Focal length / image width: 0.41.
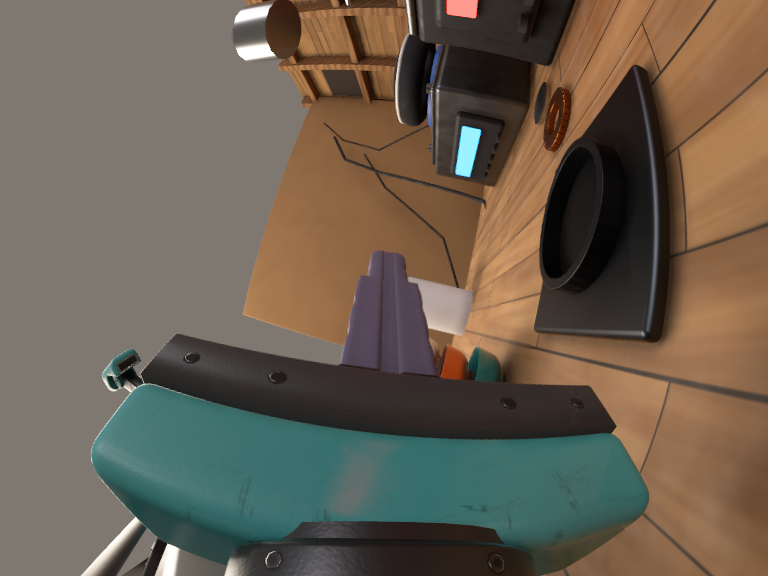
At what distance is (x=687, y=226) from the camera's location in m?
0.099

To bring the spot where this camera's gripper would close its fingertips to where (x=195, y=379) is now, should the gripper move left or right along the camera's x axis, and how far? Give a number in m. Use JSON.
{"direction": "left", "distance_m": 0.046}

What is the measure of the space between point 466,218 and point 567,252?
188.1 centimetres

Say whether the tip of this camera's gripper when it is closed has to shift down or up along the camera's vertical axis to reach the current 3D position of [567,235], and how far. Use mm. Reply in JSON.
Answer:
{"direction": "up", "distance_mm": 32}

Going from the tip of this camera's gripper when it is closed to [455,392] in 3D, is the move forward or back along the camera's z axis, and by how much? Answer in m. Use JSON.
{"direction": "back", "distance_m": 0.132}

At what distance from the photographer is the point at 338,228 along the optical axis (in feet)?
7.010

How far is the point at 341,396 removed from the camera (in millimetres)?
69

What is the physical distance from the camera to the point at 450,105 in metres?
0.585

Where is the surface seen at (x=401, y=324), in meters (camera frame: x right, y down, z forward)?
(0.007, 0.014, 0.122)

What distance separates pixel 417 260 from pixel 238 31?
1.929 meters

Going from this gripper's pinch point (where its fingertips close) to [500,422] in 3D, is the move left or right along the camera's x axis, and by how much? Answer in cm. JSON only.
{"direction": "right", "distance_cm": 2.7}

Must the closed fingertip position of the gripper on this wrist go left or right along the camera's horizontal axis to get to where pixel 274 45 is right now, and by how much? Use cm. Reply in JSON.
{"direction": "left", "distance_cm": 6.8}

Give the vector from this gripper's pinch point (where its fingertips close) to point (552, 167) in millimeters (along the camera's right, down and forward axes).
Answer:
(216, -143, 137)

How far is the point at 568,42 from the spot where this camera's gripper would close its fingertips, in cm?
40.7

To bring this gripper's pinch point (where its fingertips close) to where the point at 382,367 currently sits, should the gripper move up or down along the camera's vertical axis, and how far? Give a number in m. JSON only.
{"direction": "down", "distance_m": 0.038}

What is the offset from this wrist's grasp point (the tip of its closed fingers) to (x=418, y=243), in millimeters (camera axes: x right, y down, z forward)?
(226, -280, 1838)

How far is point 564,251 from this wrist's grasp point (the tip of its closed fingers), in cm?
15.8

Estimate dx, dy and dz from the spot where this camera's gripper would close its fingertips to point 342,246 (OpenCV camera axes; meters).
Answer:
(-0.284, -0.270, 1.910)

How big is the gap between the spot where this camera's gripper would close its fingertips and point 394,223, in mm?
1924

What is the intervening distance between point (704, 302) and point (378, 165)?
7.396 feet
